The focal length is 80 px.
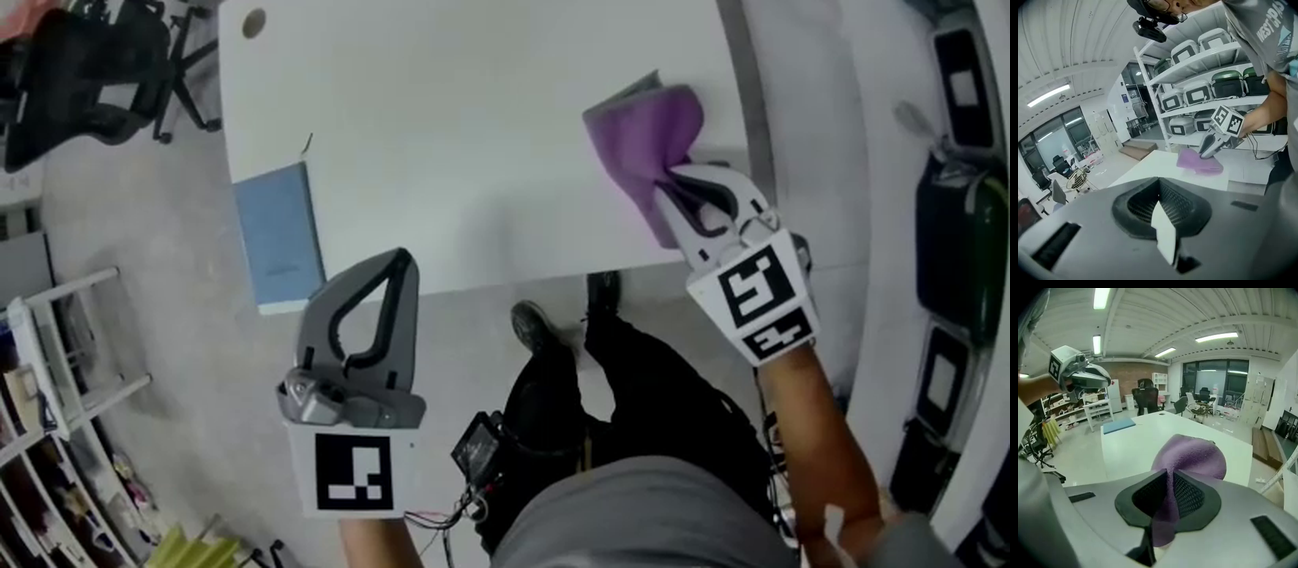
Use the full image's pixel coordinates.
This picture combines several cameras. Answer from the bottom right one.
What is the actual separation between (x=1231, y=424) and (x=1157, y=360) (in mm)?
5021

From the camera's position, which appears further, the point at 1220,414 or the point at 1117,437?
the point at 1220,414

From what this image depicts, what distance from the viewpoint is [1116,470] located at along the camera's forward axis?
25.7 cm

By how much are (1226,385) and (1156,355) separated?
3.410 metres

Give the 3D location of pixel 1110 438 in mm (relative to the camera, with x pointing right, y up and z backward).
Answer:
(-260, -57, -428)

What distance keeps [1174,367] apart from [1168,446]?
572.7 centimetres

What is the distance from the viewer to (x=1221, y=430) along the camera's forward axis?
1.883m

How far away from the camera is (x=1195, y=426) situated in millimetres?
517

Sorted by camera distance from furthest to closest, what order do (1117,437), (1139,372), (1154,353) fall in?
1. (1139,372)
2. (1154,353)
3. (1117,437)

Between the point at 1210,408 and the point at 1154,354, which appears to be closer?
the point at 1210,408

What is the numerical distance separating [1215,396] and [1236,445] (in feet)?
11.421

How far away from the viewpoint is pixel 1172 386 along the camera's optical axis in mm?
4909

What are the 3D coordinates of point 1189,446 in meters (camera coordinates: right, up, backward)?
(0.048, -0.028, -0.118)

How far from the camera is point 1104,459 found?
0.966 ft

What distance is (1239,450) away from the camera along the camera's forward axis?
27.2cm

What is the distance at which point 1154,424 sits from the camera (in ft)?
1.891

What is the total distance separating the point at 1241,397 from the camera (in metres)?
2.210

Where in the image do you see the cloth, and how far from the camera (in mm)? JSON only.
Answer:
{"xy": [1190, 455], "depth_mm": 111}
